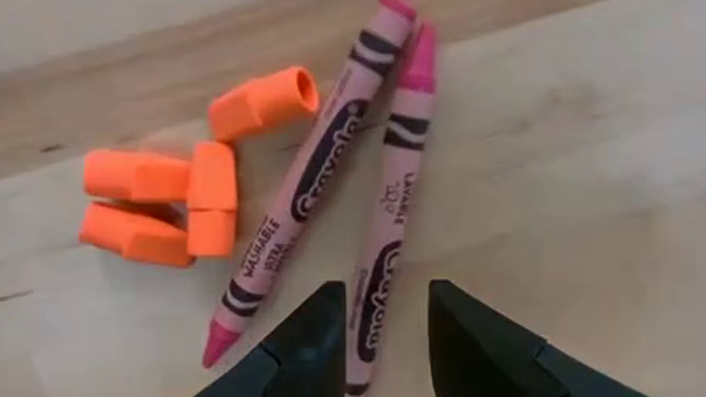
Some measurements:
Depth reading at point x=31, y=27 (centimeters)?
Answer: About 11.4 cm.
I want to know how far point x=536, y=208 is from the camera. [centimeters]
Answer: About 11.3 cm.
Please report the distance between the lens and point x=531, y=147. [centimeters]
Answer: About 11.1 cm.
